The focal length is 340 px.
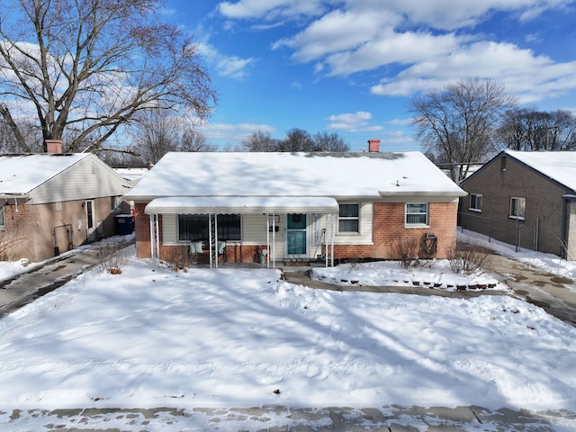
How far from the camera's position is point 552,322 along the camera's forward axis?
22.5 ft

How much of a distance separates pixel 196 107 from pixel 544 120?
2232 inches

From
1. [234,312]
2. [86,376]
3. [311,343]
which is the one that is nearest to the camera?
[86,376]

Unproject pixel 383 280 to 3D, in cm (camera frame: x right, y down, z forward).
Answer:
(284, 190, 994)

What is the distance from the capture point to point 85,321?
267 inches

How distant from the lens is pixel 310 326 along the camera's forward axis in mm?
6582

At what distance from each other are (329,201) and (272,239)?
255 cm

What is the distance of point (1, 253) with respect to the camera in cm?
1235

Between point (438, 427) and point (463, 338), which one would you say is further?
point (463, 338)

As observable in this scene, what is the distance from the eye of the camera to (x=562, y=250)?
1288 centimetres

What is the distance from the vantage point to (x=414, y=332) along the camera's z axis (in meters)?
6.30

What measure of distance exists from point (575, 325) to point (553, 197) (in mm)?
8398

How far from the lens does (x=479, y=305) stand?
25.5 ft

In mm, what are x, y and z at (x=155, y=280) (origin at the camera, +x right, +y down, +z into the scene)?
(-3812, 1848, 9641)

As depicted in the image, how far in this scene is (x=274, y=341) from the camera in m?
5.93

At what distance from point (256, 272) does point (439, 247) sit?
7.07 m

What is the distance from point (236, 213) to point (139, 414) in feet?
24.3

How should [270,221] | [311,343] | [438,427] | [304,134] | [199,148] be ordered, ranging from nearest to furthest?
1. [438,427]
2. [311,343]
3. [270,221]
4. [199,148]
5. [304,134]

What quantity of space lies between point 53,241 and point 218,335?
11.1 metres

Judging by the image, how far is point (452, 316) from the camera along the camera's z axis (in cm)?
711

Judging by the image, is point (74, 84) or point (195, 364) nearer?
point (195, 364)

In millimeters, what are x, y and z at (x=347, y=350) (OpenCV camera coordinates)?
(1012, 2276, 5680)
